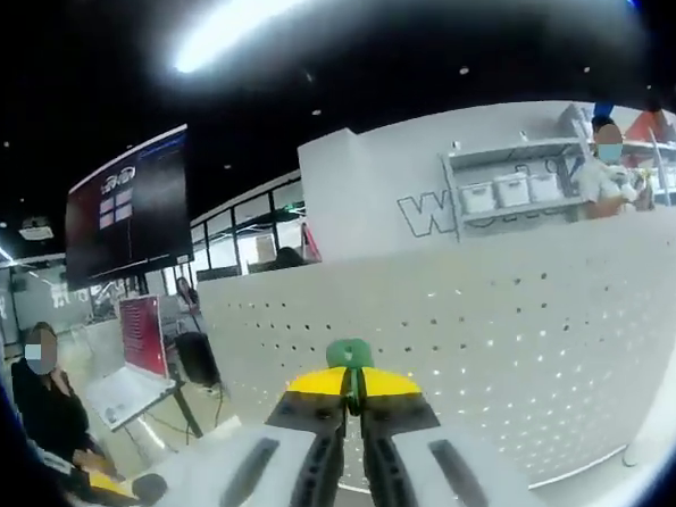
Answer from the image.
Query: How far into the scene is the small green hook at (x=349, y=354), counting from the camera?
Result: approximately 0.118 meters
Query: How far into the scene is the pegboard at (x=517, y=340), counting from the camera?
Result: approximately 0.155 meters
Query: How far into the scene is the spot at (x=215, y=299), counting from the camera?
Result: approximately 0.320 meters
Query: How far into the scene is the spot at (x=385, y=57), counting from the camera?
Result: approximately 1.578 meters
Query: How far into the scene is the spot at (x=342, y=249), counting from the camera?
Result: approximately 2.791 meters
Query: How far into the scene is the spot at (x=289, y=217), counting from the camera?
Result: approximately 3.948 meters
